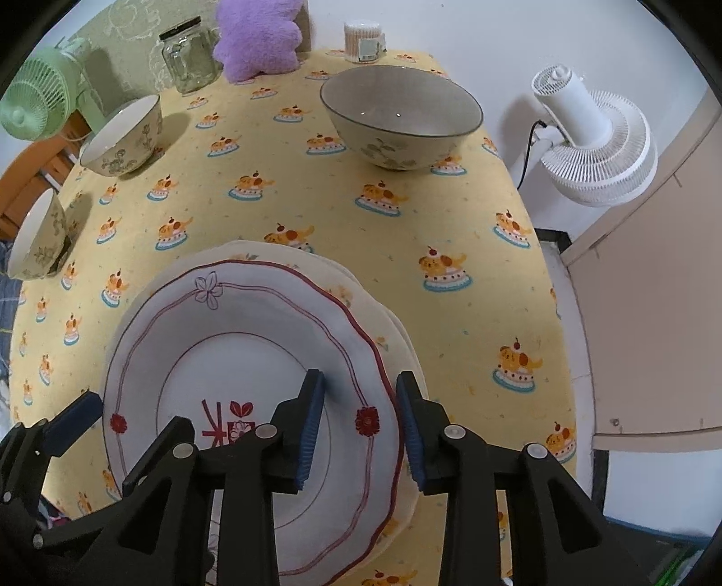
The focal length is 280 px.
Please tell me the depth of pixel x=437, y=505 as seen from the camera. Tell me briefly.

Roughly 13.9 cm from the viewpoint.

Is the red-rimmed plate at pixel x=234, y=360 less than 9 cm out from the lens?

No.

How far off is the cream plate at pixel x=397, y=334 from whoever took this picture? Tell me briefly.

Roughly 12.4 cm.

What is the depth value of pixel x=427, y=501? Tell me briefly.

14.0 cm or so.

Of pixel x=348, y=169 and pixel x=222, y=257, which one is farther from the camera? Answer in a sentence.

Pixel x=348, y=169 is further away.

Find the real distance, not the image one, between pixel x=348, y=169 and the red-rimmed plate at pixel x=234, y=360. Tell me briefly.

Roughly 17.8 cm in a straight line.

